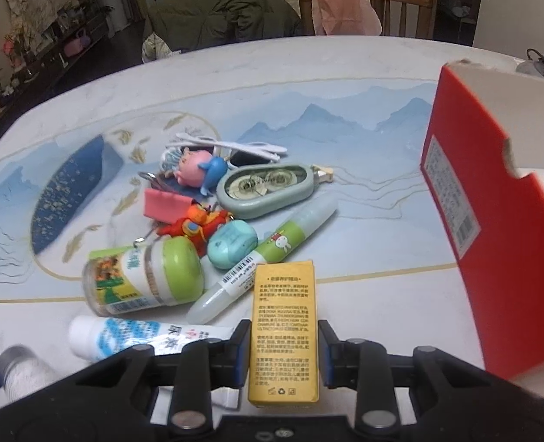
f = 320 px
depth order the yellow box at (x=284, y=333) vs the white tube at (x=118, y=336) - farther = The white tube.
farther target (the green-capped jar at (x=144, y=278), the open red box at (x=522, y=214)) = The green-capped jar.
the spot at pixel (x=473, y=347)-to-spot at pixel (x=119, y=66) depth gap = 95.7 in.
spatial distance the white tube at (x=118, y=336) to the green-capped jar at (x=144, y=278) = 1.7 in.
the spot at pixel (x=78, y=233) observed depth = 11.2 in.
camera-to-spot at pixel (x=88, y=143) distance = 15.3 in.
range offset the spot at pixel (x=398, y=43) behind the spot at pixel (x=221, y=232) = 9.6 in.
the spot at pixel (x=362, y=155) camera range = 11.8 in.
